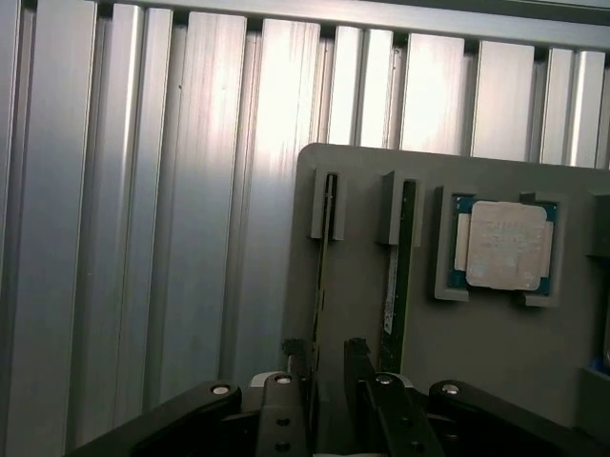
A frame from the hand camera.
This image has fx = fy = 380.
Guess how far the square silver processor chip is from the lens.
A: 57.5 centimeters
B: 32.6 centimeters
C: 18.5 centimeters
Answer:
C
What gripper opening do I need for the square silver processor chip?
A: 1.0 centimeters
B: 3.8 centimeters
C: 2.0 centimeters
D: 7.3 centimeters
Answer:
B
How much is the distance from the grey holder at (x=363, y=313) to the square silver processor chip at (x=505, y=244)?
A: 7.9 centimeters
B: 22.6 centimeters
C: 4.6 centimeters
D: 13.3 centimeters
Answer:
A
